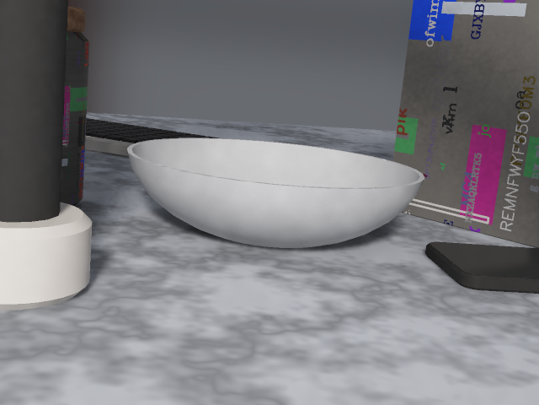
Q: What distance is the bowl @ (269,202) from the camera at? Reply in plain English.
A: The camera is separated from the bowl @ (269,202) by 39.1 cm.
Q: Please compare pixel (78,44) and pixel (262,340) and say which is nearer to the camera. Reply in plain English.
A: Weighing pixel (78,44) against pixel (262,340) for camera distance, the nearer is pixel (262,340).
Q: What's the camera's distance to pixel (473,88)? Reply in plain English.
A: The z-distance from the camera to pixel (473,88) is 53.7 cm.
Q: What distance is pixel (232,143) from the camera at? Reply in plain English.
A: From where the picture was taken, pixel (232,143) is about 56.2 cm away.
